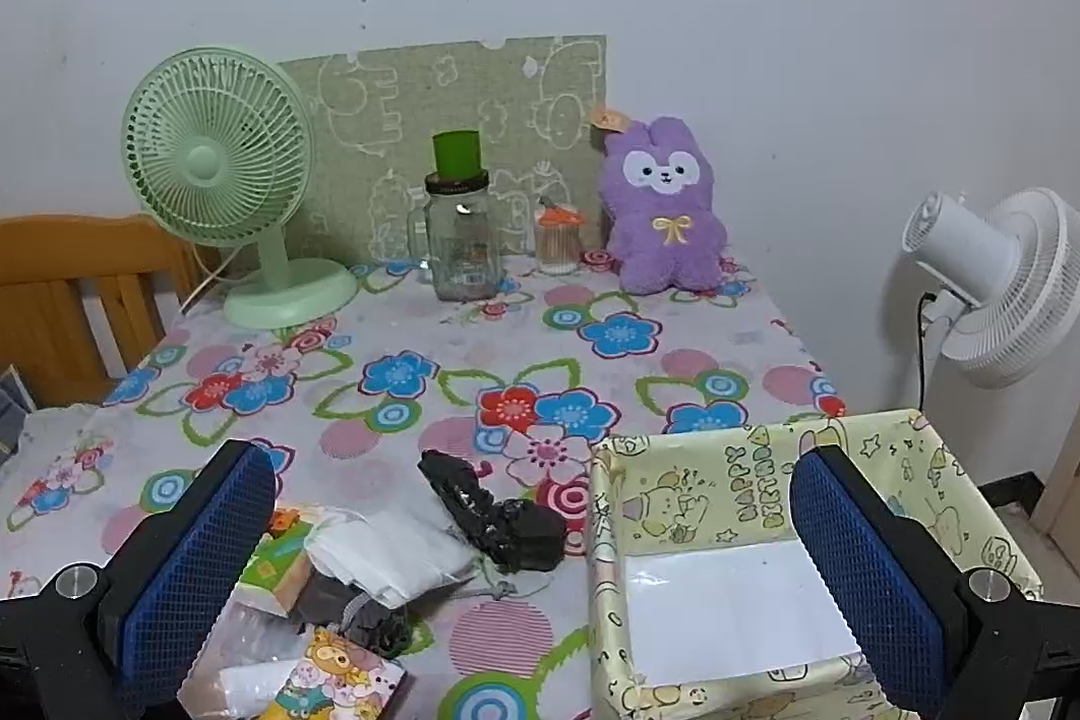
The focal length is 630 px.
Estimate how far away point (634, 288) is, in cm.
70.0
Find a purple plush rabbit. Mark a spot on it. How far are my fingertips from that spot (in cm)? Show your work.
Where the fingertips would meet: pixel (536, 444), depth ≈ 12.9 cm
Purple plush rabbit: pixel (668, 237), depth ≈ 68.4 cm
Ahead = object depth − fingertip depth = 68.4 − 12.9 = 55.5 cm
Right of the fingertips ≈ 15.1 cm
Down from the fingertips ≈ -7.4 cm
Distance = √(ahead² + right² + down²) = √(55.5² + 15.1² + (-7.4)²) = 58.0 cm
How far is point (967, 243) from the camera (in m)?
0.654
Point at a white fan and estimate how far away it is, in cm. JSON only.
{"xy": [1013, 268], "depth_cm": 64.0}
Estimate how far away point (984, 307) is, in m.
0.672
